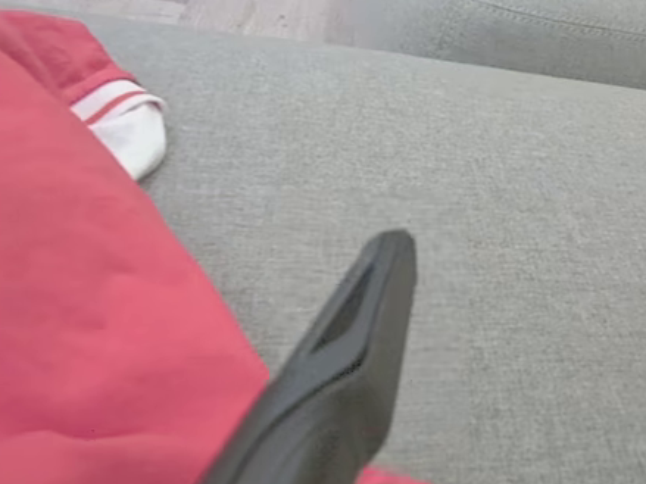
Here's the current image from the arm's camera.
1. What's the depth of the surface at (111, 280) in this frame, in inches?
Maybe 7.9 in.
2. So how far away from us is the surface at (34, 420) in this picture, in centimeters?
It's roughly 17.8 cm from the lens.
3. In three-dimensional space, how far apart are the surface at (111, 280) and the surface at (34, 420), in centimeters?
Straight line: 3.8 cm.
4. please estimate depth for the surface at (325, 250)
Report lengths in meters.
It's about 0.247 m away.
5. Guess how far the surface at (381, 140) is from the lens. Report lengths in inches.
I'd say 11.9 in.
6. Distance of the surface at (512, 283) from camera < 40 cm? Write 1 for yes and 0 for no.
1
